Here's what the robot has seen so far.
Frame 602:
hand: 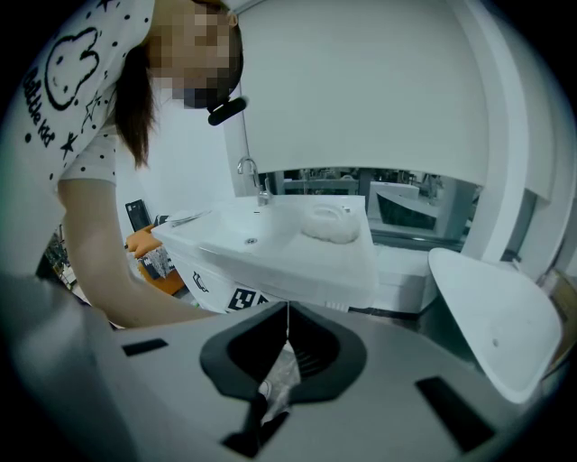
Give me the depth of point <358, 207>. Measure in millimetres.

531 mm

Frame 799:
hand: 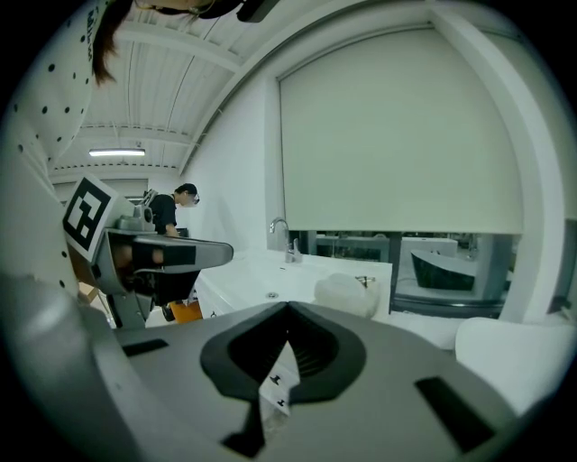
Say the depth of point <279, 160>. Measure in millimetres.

1033 mm

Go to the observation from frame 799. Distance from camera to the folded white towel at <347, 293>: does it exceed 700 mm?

No

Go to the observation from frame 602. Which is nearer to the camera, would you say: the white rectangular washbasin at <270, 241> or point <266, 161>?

The white rectangular washbasin at <270, 241>

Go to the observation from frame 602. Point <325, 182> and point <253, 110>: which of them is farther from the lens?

Point <325, 182>

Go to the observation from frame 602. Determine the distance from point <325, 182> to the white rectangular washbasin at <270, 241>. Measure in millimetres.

1045 mm

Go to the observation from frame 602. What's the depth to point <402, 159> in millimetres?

533 mm

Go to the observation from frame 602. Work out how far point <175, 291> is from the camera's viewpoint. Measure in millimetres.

892 mm

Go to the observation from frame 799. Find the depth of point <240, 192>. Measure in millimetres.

1141 mm

